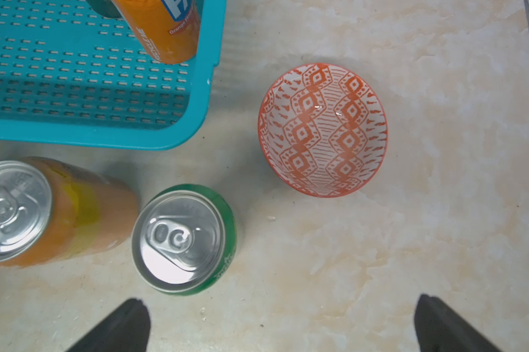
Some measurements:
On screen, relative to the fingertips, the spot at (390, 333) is lower.
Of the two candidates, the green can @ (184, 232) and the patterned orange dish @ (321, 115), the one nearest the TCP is the green can.
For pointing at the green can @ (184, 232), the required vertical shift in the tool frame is down.
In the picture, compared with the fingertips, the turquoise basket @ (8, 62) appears higher.
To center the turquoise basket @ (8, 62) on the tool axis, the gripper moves 288 millimetres left and 27 millimetres up.
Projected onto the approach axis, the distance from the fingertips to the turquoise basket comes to 230 millimetres.
